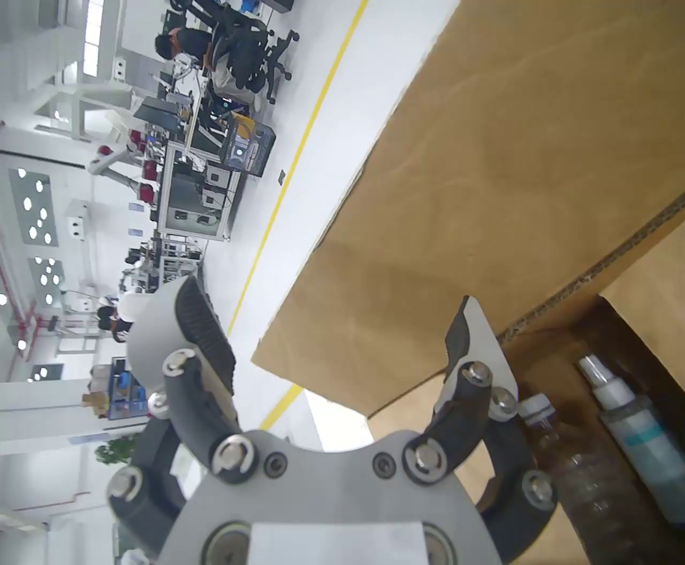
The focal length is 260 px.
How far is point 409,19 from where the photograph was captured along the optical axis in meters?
1.220

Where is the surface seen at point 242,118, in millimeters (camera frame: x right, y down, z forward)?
(-856, -1554, 2343)

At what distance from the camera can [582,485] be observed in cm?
19.2

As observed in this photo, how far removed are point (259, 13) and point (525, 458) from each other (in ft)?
15.842

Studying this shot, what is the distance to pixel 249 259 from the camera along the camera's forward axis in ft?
9.352

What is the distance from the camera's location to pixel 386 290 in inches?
6.34

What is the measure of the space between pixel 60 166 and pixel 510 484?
281.08 inches

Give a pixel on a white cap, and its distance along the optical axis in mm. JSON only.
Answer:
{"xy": [536, 409], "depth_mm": 221}

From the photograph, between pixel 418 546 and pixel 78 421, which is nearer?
pixel 418 546

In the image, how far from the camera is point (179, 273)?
4780 mm

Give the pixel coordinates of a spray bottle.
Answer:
[626,422]

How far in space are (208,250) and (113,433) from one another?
12.417 ft

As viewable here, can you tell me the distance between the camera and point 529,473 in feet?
0.210

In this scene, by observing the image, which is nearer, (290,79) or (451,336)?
(451,336)

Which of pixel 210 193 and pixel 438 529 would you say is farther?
pixel 210 193

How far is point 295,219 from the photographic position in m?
2.040

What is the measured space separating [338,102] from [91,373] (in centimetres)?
598.9

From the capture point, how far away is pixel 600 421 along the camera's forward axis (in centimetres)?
19.5

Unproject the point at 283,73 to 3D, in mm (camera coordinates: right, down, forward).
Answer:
(-459, -1939, 2266)
